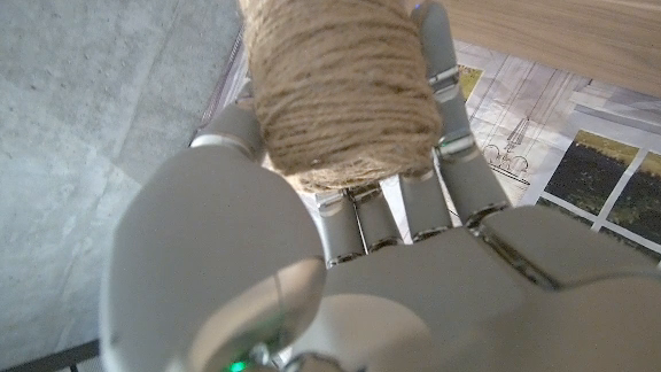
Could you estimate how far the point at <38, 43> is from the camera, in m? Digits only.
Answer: 0.645
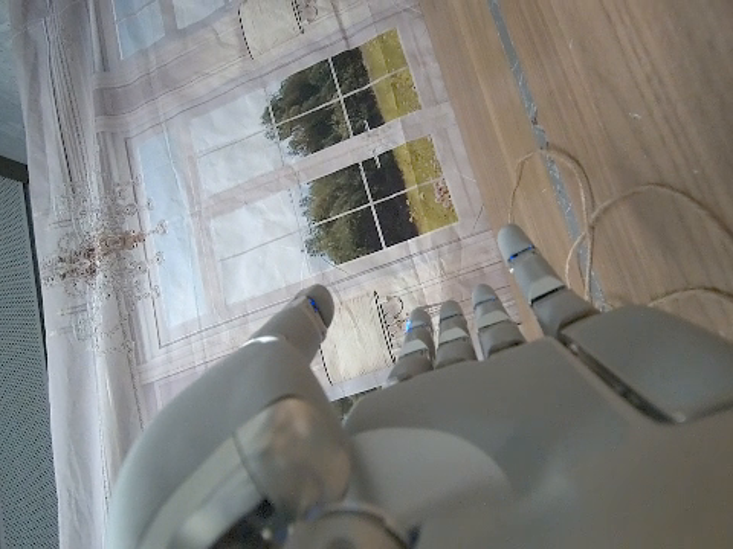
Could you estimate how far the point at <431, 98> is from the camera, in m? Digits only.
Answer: 0.575
